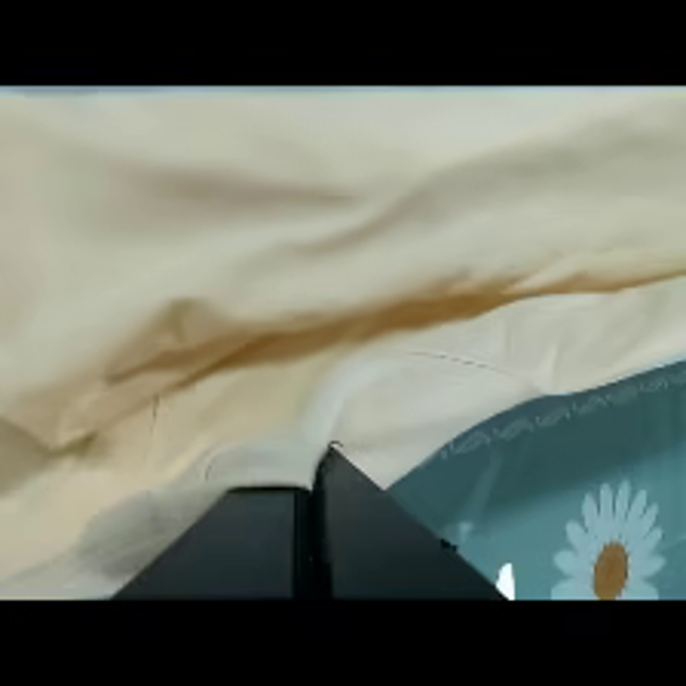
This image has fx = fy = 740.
When you look at this photo, can you tell me which of the two, the point at [644, 445] or the point at [503, 473], is positioned farther away from the camera that took it? Answer: The point at [644, 445]
Of the point at [626, 384] and the point at [470, 467], which one is farther from the camera? Answer: The point at [626, 384]
distance camera the point at [650, 381] Answer: 50.5 cm
Camera distance of the point at [528, 537]? Answer: 44.7 cm
Could you estimate how far the point at [448, 454] is from the camera? Answer: 40.7 cm
The point at [528, 537] and the point at [626, 384]: distance? Answer: 12.8 cm
